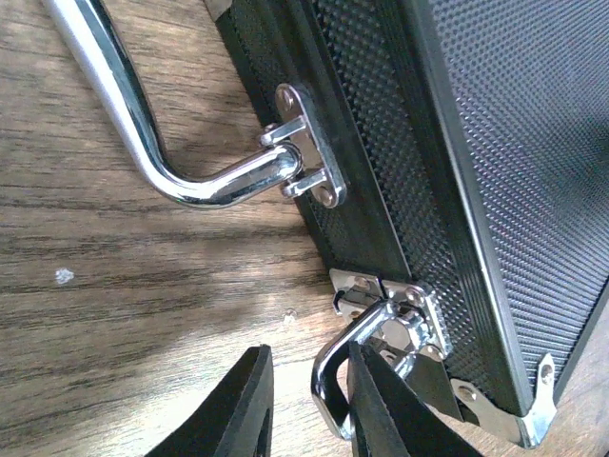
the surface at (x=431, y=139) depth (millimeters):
76
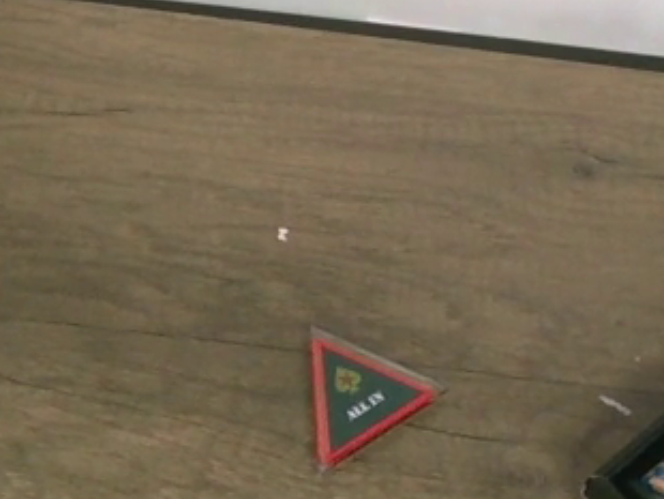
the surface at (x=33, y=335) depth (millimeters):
400
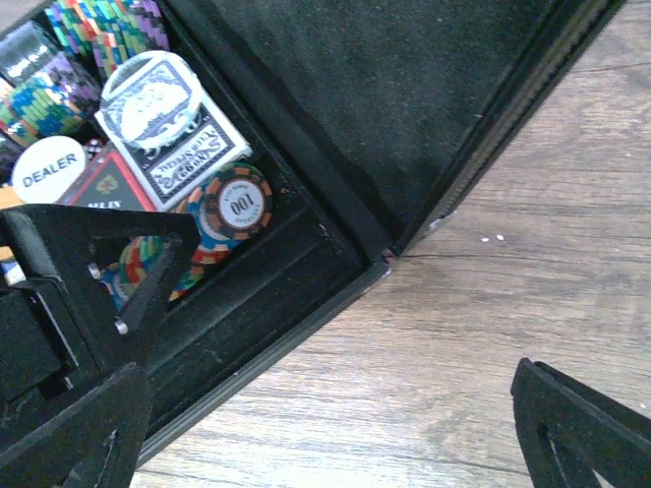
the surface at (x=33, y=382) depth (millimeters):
108
